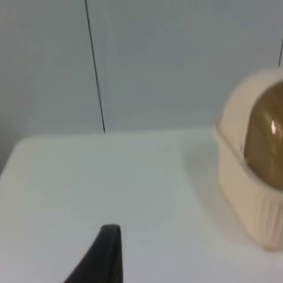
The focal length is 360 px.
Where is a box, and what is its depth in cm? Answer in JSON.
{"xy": [260, 201], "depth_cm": 50.9}
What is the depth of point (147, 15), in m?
0.719
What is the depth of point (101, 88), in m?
0.816
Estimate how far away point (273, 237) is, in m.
0.534
